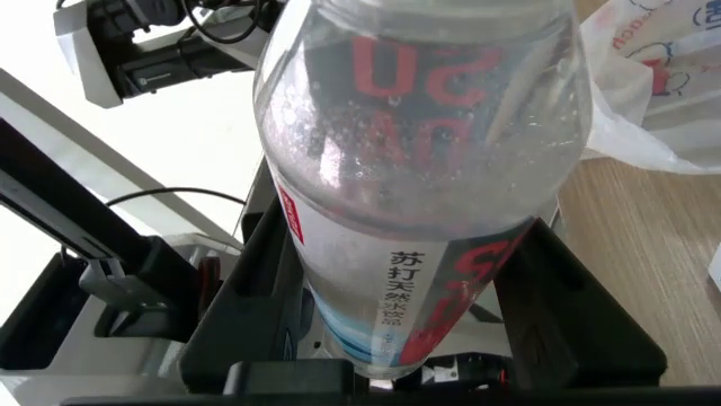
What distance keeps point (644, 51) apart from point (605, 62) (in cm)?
4.9

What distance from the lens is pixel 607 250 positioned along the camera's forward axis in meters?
0.352

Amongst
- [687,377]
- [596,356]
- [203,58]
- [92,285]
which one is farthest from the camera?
[203,58]

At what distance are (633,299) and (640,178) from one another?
13.6 centimetres

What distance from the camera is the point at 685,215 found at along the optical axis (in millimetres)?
337

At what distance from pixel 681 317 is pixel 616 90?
0.833ft

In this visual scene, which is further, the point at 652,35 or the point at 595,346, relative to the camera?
the point at 652,35

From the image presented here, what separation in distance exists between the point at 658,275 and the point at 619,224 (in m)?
0.060

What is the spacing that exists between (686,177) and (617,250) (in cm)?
10.1

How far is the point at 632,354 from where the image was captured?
0.218 feet

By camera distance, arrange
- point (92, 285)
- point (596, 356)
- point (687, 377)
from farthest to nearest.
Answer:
point (92, 285) → point (687, 377) → point (596, 356)

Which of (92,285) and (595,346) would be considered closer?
(595,346)

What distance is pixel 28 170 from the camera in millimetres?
244

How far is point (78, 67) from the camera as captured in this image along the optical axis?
476mm

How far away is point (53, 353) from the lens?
1.291ft

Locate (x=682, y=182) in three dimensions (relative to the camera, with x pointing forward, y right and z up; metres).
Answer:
(0.356, 0.311, 0.020)

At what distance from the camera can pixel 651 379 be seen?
0.065 m

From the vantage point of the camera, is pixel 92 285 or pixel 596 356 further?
pixel 92 285

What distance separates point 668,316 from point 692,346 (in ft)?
0.082

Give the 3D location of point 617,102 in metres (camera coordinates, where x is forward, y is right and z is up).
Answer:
(0.413, 0.289, 0.113)

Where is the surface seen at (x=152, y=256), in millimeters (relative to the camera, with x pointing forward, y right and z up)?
(340, -193, -50)

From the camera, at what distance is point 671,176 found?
36.5 cm

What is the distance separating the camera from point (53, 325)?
40.7cm
